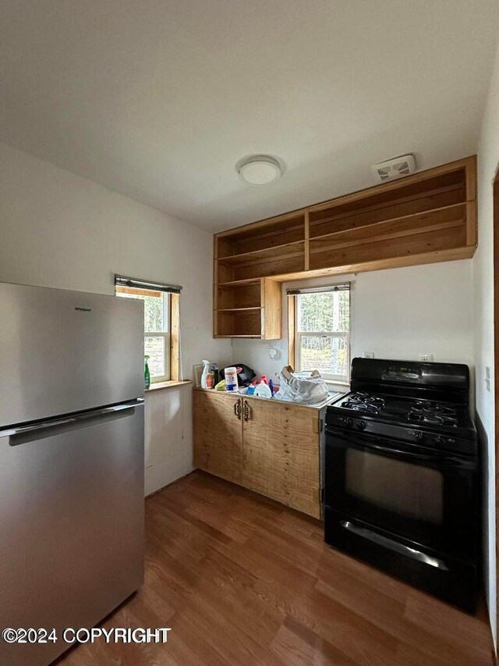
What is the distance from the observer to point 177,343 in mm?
2676

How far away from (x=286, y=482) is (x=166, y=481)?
44.6 inches

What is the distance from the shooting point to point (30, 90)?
1.24 meters

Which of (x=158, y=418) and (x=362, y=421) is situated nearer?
(x=362, y=421)

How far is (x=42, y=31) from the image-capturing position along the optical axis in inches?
39.4

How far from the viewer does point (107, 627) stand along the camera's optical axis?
1360mm

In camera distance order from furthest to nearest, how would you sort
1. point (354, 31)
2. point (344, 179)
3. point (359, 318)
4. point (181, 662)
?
point (359, 318)
point (344, 179)
point (181, 662)
point (354, 31)

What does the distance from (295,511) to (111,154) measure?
2.86 meters

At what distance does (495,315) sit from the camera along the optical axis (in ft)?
3.92

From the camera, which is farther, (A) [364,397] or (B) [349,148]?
(A) [364,397]

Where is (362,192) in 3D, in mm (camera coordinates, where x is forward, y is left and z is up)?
(2088, -858, 1062)

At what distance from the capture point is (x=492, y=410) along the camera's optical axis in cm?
125

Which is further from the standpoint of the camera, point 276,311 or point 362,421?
point 276,311

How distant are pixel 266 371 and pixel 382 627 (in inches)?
78.7

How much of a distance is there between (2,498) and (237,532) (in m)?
1.51

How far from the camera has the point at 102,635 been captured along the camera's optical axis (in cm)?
133

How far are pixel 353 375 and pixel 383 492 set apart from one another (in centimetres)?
89

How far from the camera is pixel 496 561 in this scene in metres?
1.20

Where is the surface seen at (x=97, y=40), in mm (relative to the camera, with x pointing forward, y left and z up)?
(1033, 571, 1092)

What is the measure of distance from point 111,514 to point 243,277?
2.45m

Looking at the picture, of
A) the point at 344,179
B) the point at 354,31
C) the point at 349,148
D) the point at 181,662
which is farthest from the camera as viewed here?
the point at 344,179

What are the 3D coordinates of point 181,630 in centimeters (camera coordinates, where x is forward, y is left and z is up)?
(135, 33, -145)

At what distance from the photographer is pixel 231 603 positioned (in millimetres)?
1481
